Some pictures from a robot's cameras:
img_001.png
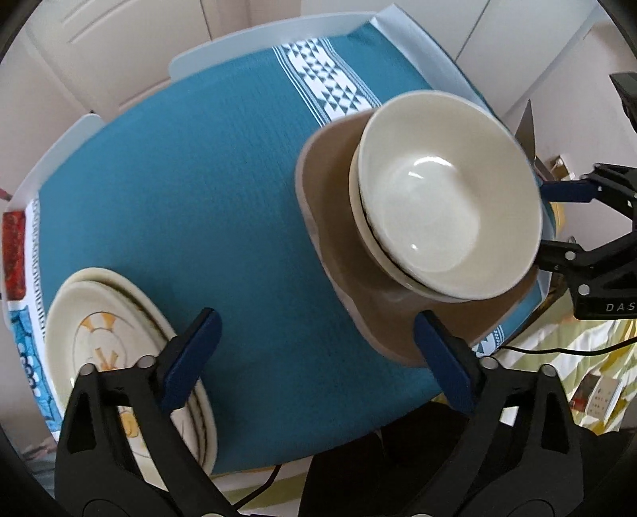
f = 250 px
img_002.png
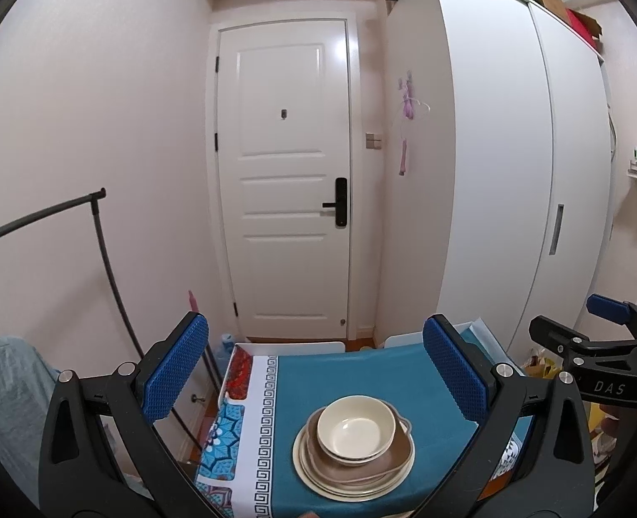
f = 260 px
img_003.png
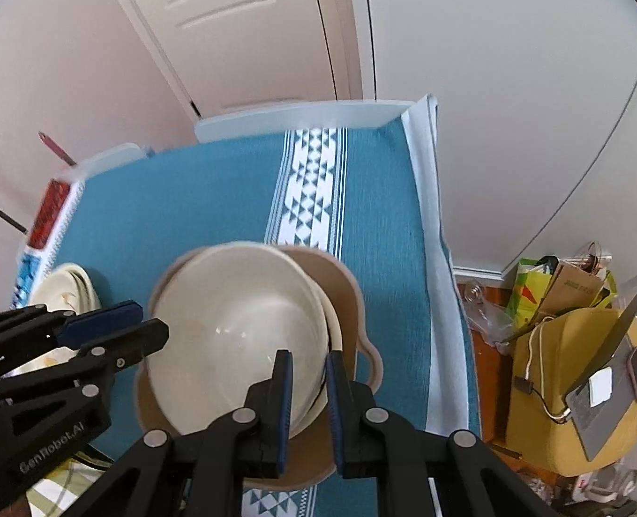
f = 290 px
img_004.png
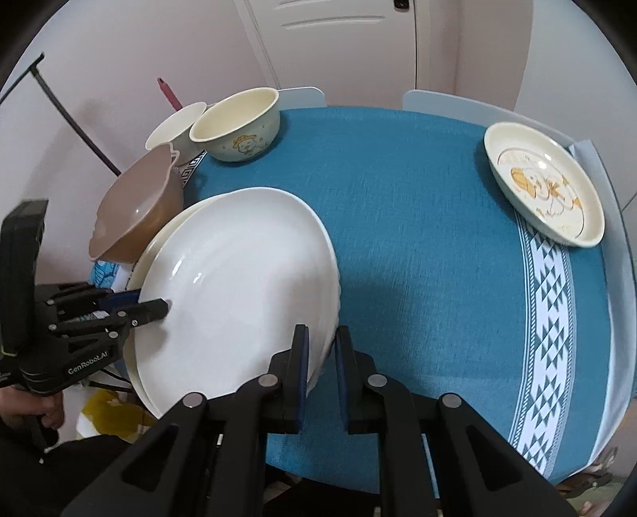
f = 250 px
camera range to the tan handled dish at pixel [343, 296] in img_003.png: 152mm
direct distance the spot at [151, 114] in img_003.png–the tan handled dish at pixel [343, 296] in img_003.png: 1440mm
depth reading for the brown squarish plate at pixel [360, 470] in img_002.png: 316mm
